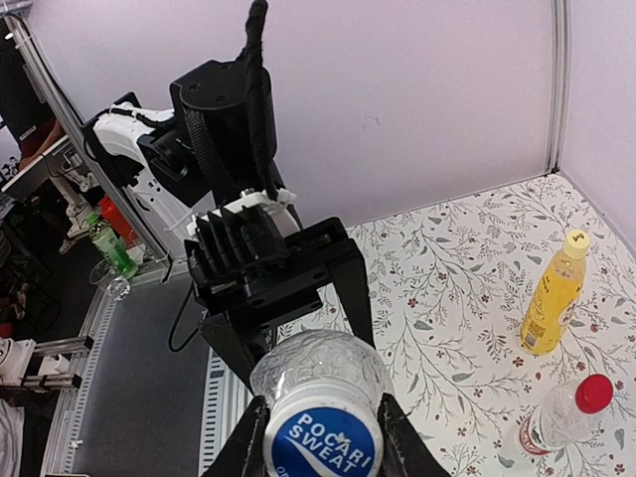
Could you figure out which of the surface at x=102, y=270 and the surface at x=534, y=414 is farther away?
surface at x=102, y=270
Which is further into the scene, the surface at x=516, y=260 or the surface at x=43, y=325?
surface at x=43, y=325
The surface at x=102, y=270 from the surface at x=111, y=276, distance, in inches?
1.3
How far is the surface at x=315, y=447 from where the picture was taken, in inches?
2.8
Find the depth of the surface at x=299, y=43. Measure in inches.
21.0
What's the camera's distance to the surface at x=111, y=276, in inches?
31.6
